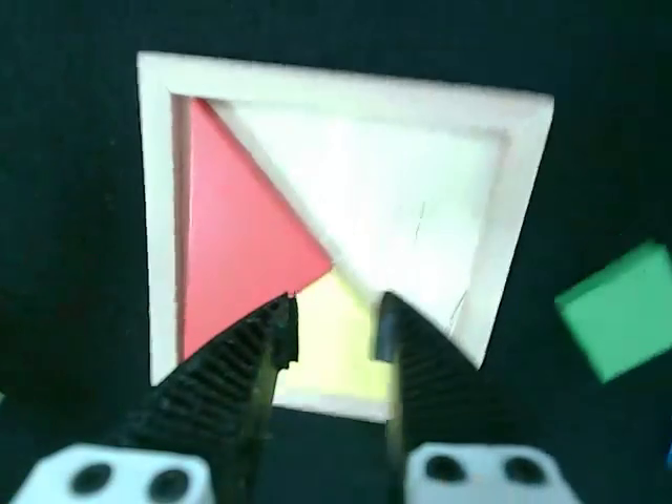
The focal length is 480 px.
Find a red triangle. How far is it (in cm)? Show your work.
Location: (236, 242)
Opposite edges: (183, 228), (307, 229)
Span in pixels = √((307 − 183)² + (229 − 228)²) = 124 px
Actual span ≈ 4.4 cm
Depth = focal length × actual span ÷ span in pixels = 480 × 4.4 ÷ 124 = 17.0 cm
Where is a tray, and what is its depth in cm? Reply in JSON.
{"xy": [158, 210], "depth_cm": 16.3}
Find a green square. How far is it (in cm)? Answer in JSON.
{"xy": [620, 310], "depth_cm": 16.3}
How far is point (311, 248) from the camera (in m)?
0.167
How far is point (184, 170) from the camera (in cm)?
16.0
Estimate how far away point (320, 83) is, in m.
0.147
